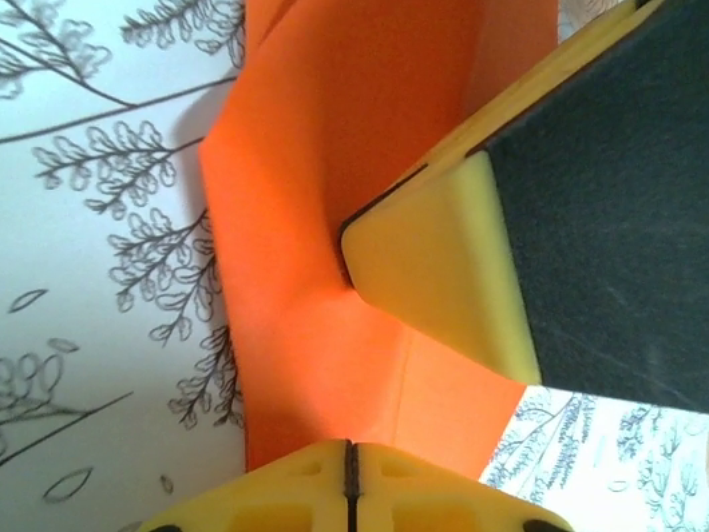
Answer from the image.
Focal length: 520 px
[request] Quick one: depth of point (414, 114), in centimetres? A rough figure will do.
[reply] approx. 11 centimetres
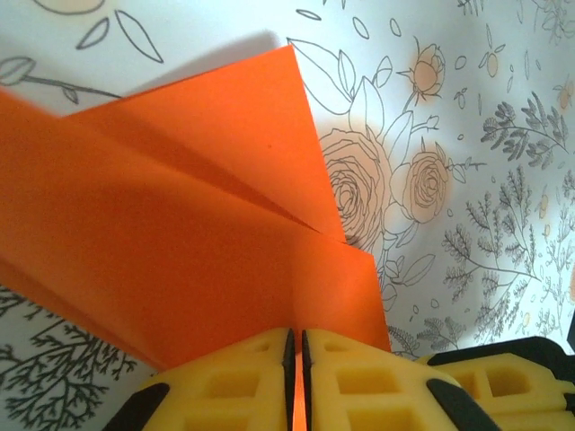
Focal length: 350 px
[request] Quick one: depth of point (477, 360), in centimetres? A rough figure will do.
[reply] approx. 11 centimetres
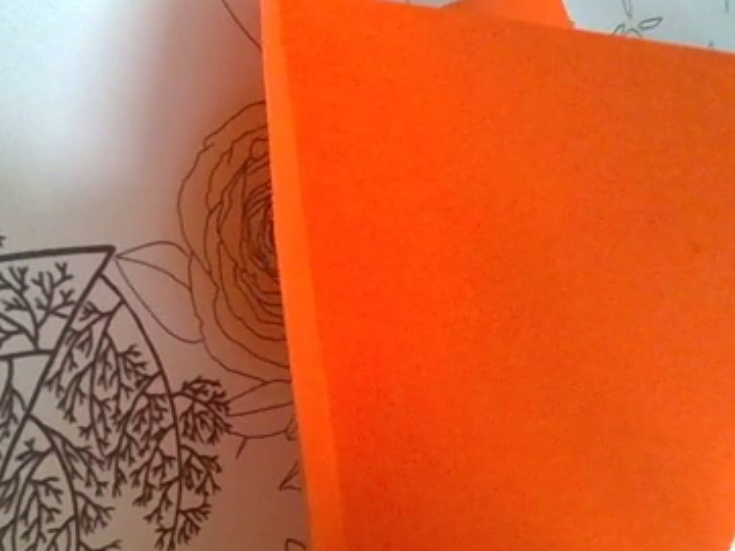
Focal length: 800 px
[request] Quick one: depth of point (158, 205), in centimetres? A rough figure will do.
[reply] approx. 10 centimetres
